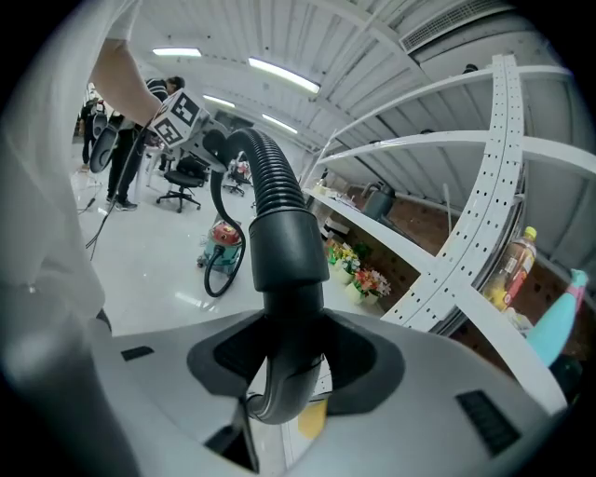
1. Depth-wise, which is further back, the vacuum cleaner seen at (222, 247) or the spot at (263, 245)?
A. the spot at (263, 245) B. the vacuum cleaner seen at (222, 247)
B.
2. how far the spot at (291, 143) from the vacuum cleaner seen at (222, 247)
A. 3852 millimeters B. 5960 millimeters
B.
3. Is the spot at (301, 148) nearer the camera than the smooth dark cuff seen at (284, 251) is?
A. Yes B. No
B.
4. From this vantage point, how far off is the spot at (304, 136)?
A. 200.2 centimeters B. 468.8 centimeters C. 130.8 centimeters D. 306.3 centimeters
B.
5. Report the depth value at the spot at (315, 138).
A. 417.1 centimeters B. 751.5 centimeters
A.
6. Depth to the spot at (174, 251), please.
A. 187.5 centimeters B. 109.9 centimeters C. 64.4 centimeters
B.
